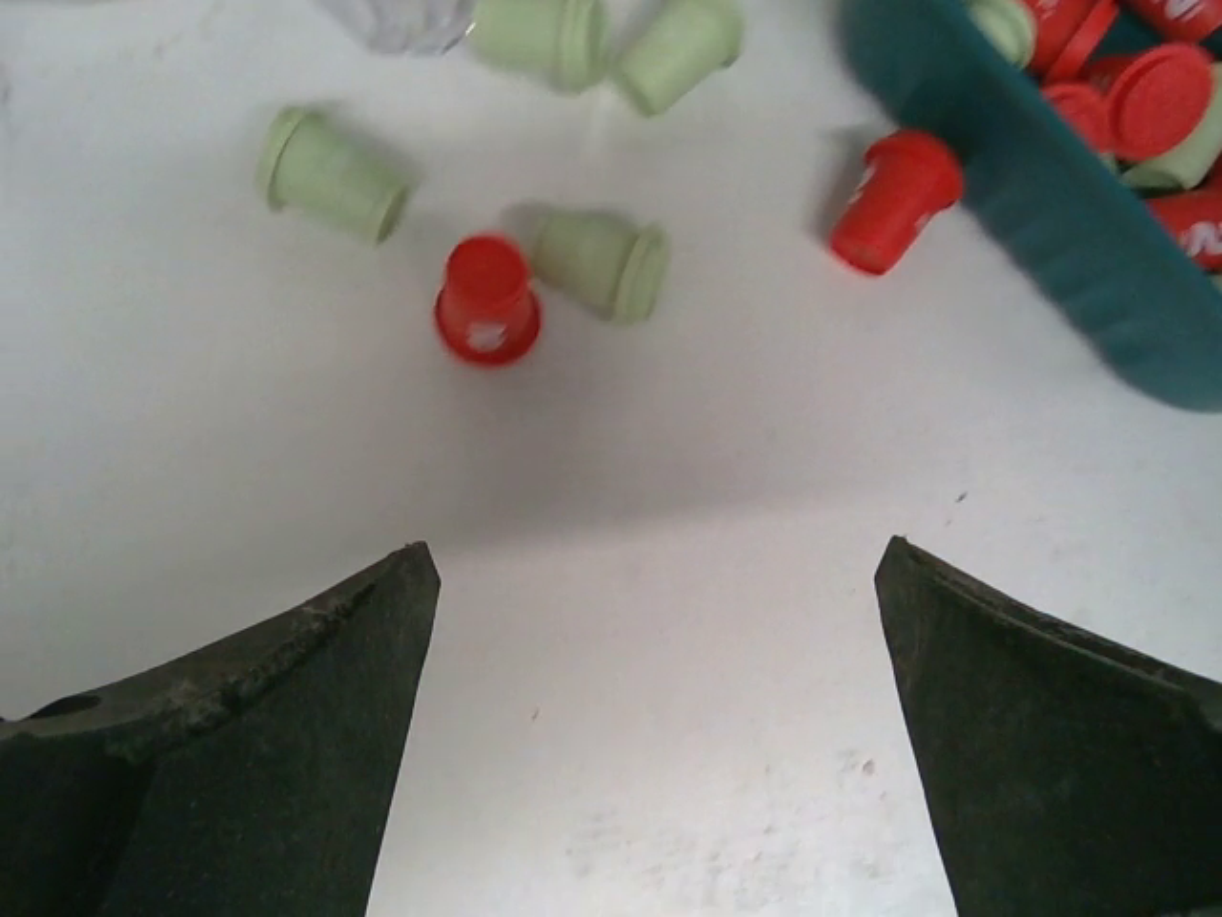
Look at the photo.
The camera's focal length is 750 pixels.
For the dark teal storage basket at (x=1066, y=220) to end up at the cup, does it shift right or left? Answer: left
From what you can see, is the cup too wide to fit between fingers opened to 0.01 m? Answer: yes
